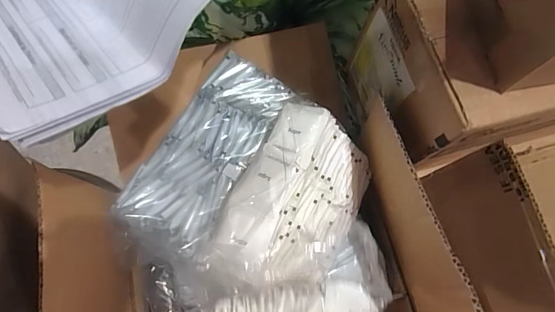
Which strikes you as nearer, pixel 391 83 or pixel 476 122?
pixel 476 122

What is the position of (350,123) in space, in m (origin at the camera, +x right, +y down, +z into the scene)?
(0.086, -0.039, 0.447)

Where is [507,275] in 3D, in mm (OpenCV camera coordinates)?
(170, 88, 287)

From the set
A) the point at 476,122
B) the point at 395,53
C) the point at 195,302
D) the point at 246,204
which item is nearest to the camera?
the point at 476,122

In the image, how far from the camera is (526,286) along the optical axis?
27.5 centimetres

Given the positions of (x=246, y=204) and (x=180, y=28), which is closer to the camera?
(x=180, y=28)

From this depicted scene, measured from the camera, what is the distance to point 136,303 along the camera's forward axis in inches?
15.32

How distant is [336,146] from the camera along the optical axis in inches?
14.52

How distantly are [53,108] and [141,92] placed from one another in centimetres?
4.1

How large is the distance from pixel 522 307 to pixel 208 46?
1.242 feet

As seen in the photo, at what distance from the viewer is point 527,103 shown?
253 millimetres

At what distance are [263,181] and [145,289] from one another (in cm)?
18.7

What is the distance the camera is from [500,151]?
11.19 inches

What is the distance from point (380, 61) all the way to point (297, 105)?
89mm

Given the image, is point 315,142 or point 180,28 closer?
point 180,28

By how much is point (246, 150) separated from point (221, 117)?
4.1cm

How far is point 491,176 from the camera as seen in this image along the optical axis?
29.6 centimetres

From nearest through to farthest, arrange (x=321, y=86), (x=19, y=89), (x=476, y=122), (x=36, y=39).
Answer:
(x=19, y=89)
(x=36, y=39)
(x=476, y=122)
(x=321, y=86)

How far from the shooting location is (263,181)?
1.122 feet

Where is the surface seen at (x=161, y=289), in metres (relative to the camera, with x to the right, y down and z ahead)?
(-0.121, 0.139, 0.399)

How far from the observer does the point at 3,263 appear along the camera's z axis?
286mm

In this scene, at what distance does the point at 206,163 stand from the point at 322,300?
176 millimetres

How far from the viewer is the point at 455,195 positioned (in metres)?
0.33
